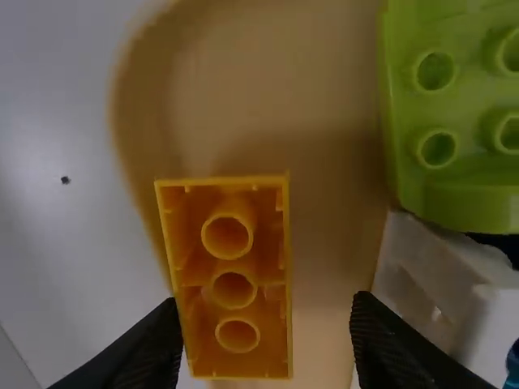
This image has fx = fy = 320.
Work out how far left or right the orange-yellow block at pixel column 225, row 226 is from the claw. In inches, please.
Left 0.5 inches
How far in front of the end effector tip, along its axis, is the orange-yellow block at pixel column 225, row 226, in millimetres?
8 millimetres
